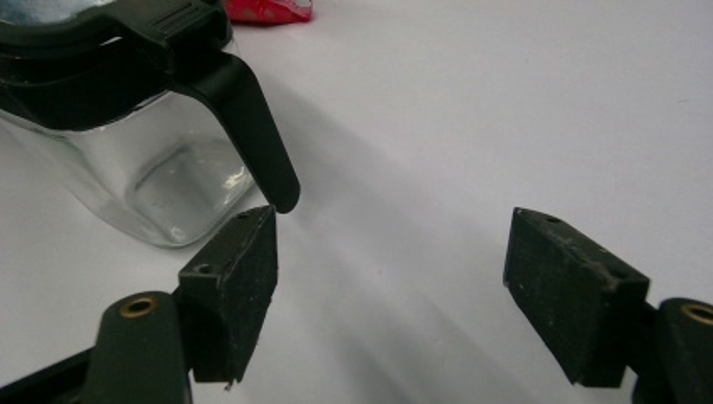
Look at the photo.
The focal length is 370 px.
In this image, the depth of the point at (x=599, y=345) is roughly 6.6 centimetres.
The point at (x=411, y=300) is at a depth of 13.3 centimetres.
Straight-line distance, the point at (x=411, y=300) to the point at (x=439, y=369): 2.5 centimetres.
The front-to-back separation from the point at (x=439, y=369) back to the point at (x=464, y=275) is 2.0 centimetres.
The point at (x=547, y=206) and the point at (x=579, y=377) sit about 9.9 centimetres from each other.
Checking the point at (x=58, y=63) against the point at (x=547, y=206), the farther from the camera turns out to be the point at (x=547, y=206).
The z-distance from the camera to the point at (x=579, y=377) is 6.9 centimetres.
